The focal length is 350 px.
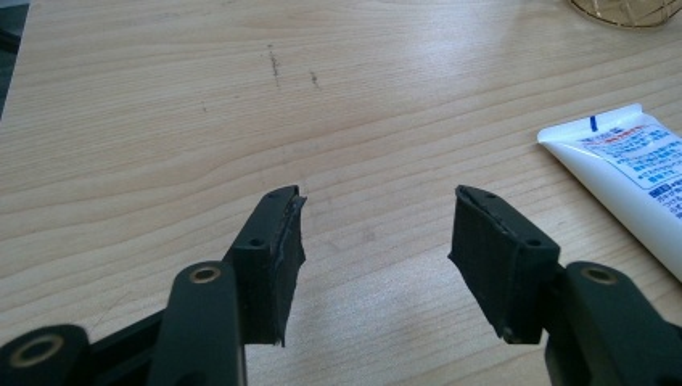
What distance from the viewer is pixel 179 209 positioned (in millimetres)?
160

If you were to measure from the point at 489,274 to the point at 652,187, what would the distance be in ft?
0.35

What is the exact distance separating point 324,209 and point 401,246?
0.04 m

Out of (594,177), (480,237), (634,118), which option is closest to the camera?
(480,237)

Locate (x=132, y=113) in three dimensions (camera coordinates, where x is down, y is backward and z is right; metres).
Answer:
(-0.044, -0.190, -0.114)

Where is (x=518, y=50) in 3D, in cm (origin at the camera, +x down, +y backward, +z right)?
(-8.8, -21.5, 11.0)

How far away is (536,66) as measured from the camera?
0.680 feet

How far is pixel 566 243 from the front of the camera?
5.87 inches

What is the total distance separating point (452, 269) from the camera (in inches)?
5.66

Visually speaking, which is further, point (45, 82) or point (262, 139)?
point (45, 82)

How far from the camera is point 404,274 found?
14.3 cm

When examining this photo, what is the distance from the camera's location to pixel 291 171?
17.0 centimetres

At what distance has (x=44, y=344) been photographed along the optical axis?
52 mm

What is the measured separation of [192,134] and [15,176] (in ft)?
0.28

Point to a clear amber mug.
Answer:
[628,8]

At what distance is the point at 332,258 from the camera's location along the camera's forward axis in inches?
5.79

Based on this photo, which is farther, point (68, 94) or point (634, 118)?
point (68, 94)

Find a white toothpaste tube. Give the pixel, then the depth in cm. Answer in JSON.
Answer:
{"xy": [636, 172], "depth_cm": 14.3}

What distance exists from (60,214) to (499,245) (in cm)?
18.3
